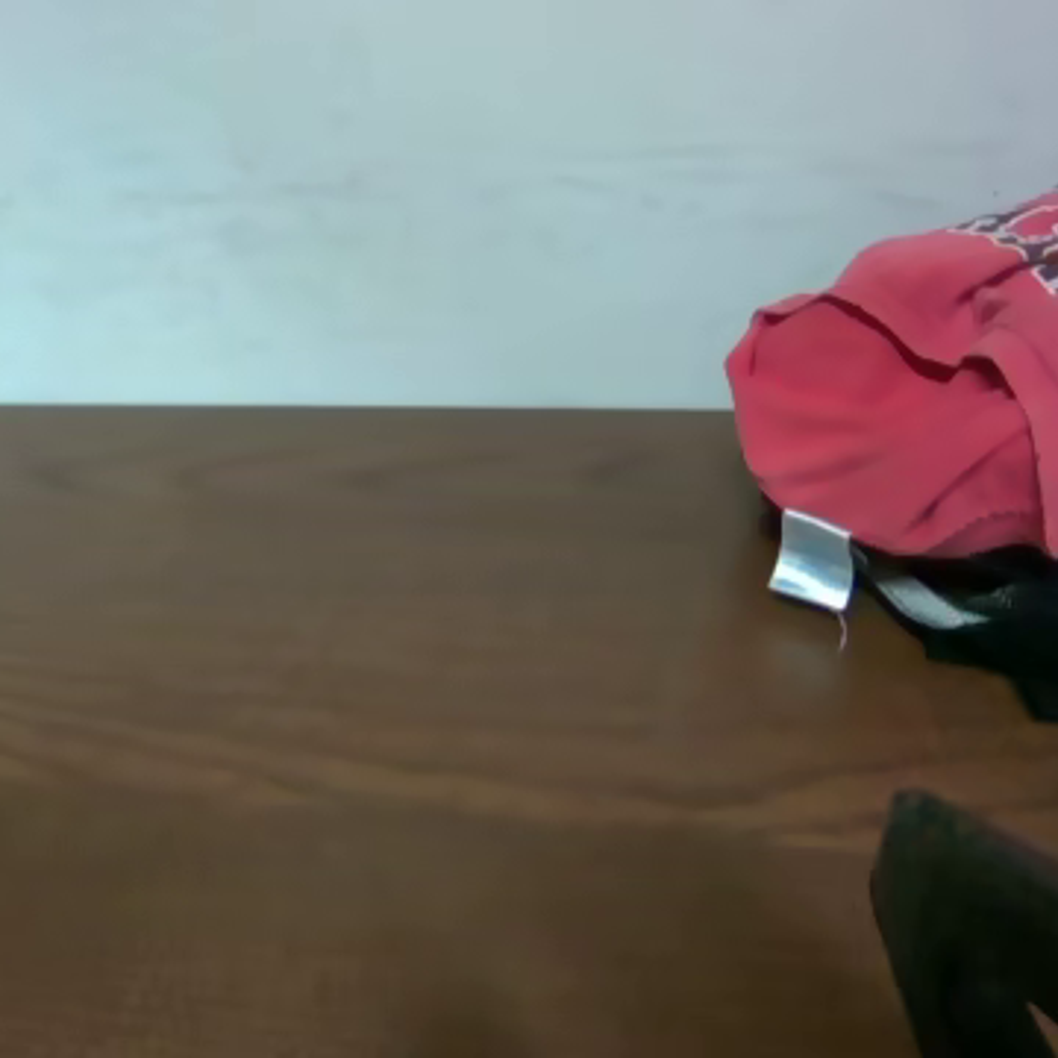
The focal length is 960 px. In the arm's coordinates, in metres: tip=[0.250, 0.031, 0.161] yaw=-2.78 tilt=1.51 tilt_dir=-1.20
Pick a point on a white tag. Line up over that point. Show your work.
White tag: pixel (812, 559)
Going straight down, the gripper lands: below the picture
Error right in the picture ≈ 0.161 m
Error up in the picture ≈ 0.287 m
Picture right, in the arm's axes = (cos(yaw), sin(yaw)) = (cos(-2.78), sin(-2.78)) = (-0.935, -0.354)
Picture up, in the arm's axes = (-sin(yaw), cos(yaw)) = (0.354, -0.935)
Move = error right · picture right + error up · picture up = 0.161 · (-0.935, -0.354) + 0.287 · (0.354, -0.935) = (-0.049, -0.325) m
Target = tip + move = (0.250, 0.031) + (-0.049, -0.325) = (0.201, -0.294) m
Length of the move = √((-0.049)² + (-0.325)²) = 0.329 m
Lined up already (within 0.02 m)? 0.329 ≥ 0.02, so no
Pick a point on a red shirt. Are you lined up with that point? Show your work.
Red shirt: pixel (1024, 354)
Going straight down, the gripper lands: below the picture
Error right in the picture ≈ 0.218 m
Error up in the picture ≈ 0.264 m
Picture right, in the arm's axes = (cos(yaw), sin(yaw)) = (cos(-2.78), sin(-2.78)) = (-0.935, -0.354)
Picture up, in the arm's axes = (-sin(yaw), cos(yaw)) = (0.354, -0.935)
Move = error right · picture right + error up · picture up = 0.218 · (-0.935, -0.354) + 0.264 · (0.354, -0.935) = (-0.110, -0.324) m
Target = tip + move = (0.250, 0.031) + (-0.110, -0.324) = (0.140, -0.293) m
Length of the move = √((-0.110)² + (-0.324)²) = 0.342 m
Lined up (within 0.02 m)? 0.342 ≥ 0.02, so no
